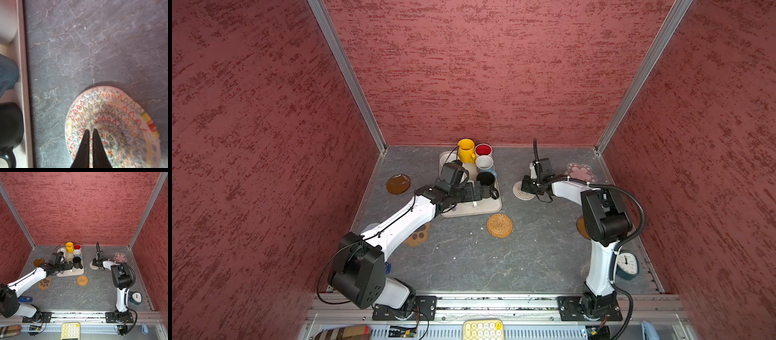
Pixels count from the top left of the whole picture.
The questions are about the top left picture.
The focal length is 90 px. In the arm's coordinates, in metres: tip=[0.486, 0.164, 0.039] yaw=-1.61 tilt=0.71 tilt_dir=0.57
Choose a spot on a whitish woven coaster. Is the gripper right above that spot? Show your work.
Whitish woven coaster: at (116, 116)
Spot straight below the gripper: (95, 128)
Offset right in the picture ≈ 0.025 m
Offset up in the picture ≈ 0.016 m
Picture right, in the arm's axes = (cos(yaw), sin(yaw)) = (cos(-1.61), sin(-1.61)) = (-0.039, -0.999)
Picture up, in the arm's axes = (-sin(yaw), cos(yaw)) = (0.999, -0.039)
Move = offset right × picture right + offset up × picture up = 0.025 × (-0.039, -0.999) + 0.016 × (0.999, -0.039) = (0.015, -0.026) m
Target = tip + move = (0.486, 0.164) + (0.015, -0.026) = (0.501, 0.138) m
Length of the move = √(0.015² + (-0.026)²) = 0.030 m
Lined up (within 0.02 m)? 0.030 ≥ 0.02, so no
